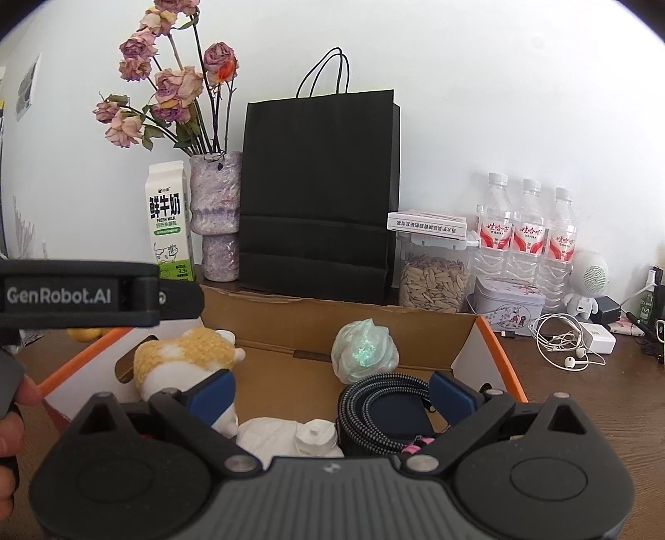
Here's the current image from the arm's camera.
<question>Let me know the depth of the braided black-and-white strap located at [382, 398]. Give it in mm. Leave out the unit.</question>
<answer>227</answer>
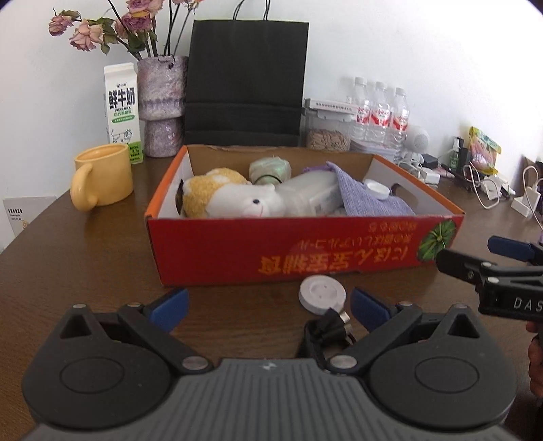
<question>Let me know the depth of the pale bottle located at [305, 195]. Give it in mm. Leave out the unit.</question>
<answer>266</answer>
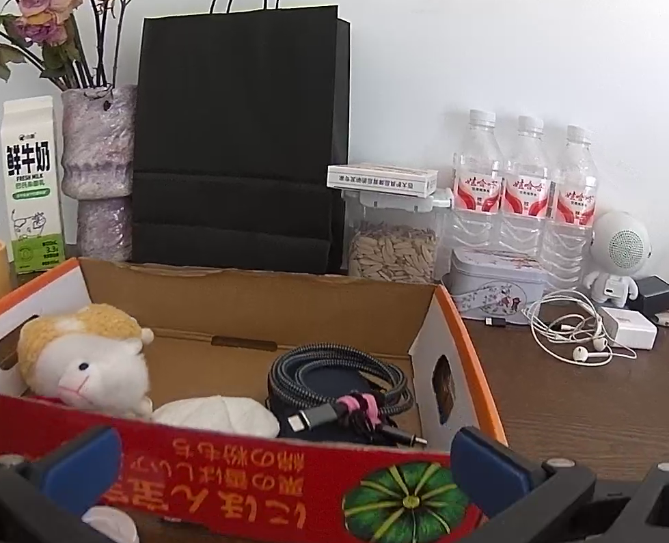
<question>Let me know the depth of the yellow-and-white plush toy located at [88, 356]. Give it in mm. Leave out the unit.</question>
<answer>281</answer>
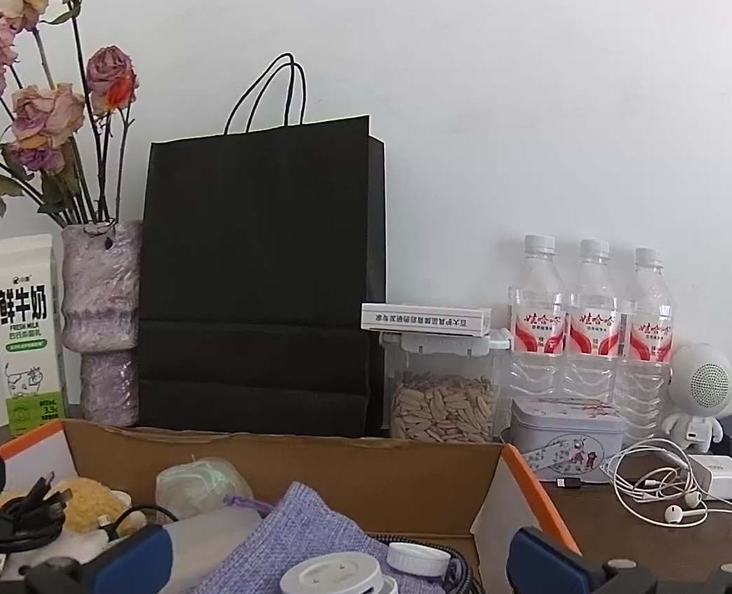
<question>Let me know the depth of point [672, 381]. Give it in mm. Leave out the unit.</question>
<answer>487</answer>
